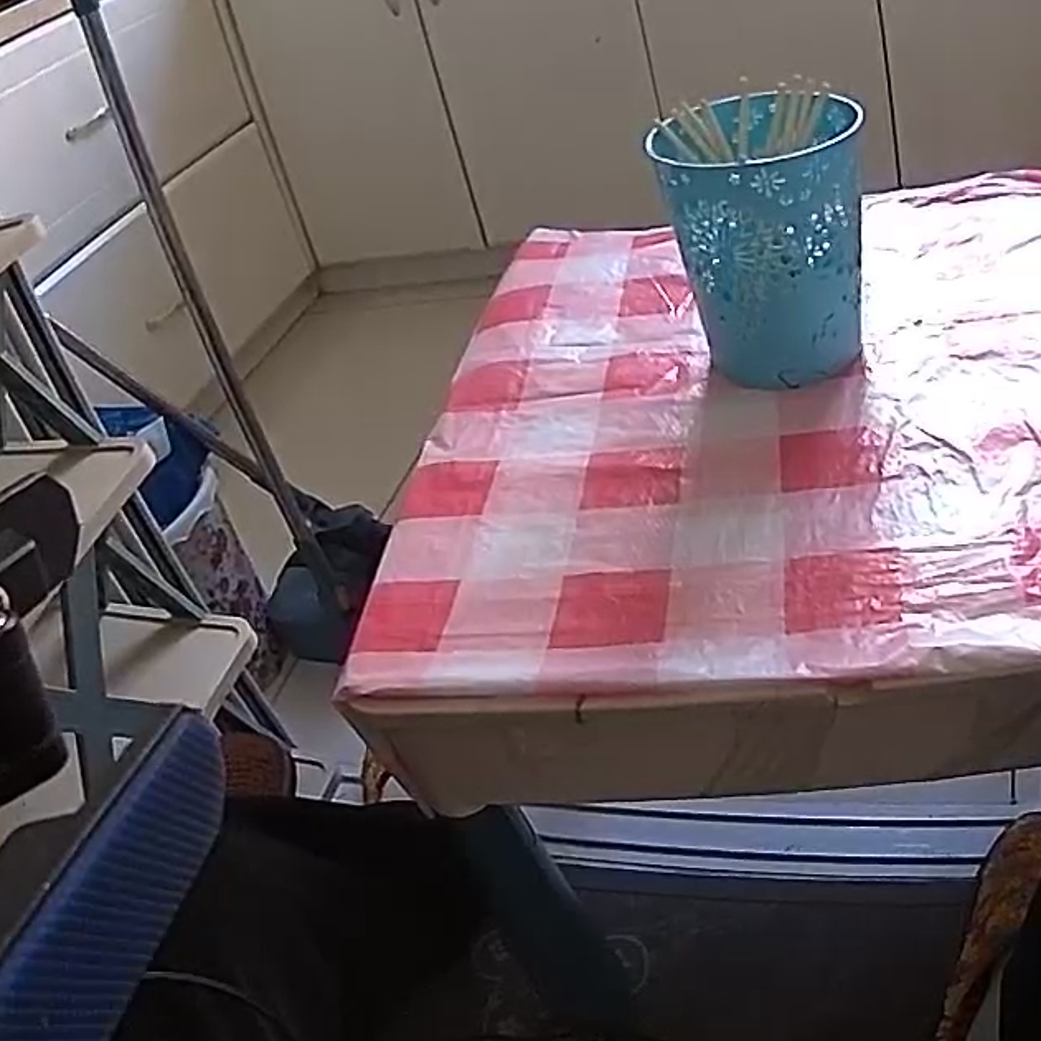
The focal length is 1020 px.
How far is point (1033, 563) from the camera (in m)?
0.46
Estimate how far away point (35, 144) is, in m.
1.22
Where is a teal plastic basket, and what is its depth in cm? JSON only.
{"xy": [771, 231], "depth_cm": 56.8}
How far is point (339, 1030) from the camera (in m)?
0.45
